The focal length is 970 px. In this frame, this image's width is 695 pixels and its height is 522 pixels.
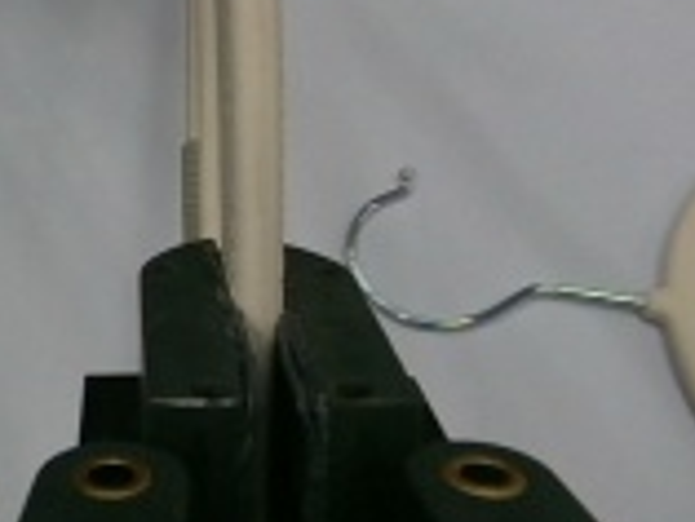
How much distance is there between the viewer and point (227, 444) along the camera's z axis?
75 mm

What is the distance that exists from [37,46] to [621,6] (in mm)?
193

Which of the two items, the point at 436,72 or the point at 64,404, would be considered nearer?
the point at 64,404

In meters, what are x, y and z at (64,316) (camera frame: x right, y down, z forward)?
(-0.075, 0.015, 0.246)

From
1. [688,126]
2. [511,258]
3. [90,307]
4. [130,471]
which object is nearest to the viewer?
[130,471]

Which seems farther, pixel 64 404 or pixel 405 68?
pixel 405 68

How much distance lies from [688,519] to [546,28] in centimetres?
16.5

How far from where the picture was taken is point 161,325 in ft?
0.28

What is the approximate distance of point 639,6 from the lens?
1.115 ft

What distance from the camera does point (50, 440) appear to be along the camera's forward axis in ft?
0.74

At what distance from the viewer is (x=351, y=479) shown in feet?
0.25

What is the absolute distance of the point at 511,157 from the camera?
0.29m

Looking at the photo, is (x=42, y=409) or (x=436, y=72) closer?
(x=42, y=409)

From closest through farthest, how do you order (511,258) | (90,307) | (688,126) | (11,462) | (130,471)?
(130,471)
(11,462)
(90,307)
(511,258)
(688,126)

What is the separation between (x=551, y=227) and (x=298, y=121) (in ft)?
0.26

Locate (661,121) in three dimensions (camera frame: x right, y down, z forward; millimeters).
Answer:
(90, -41, 308)

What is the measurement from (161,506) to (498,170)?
23.6 cm

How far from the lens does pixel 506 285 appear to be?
26.6 cm

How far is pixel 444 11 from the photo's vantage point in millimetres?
332

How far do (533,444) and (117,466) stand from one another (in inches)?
7.16

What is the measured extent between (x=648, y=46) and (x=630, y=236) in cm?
8.0

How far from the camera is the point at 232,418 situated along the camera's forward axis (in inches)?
2.95

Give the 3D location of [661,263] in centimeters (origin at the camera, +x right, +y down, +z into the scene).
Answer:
(8.1, 0.1, 27.6)
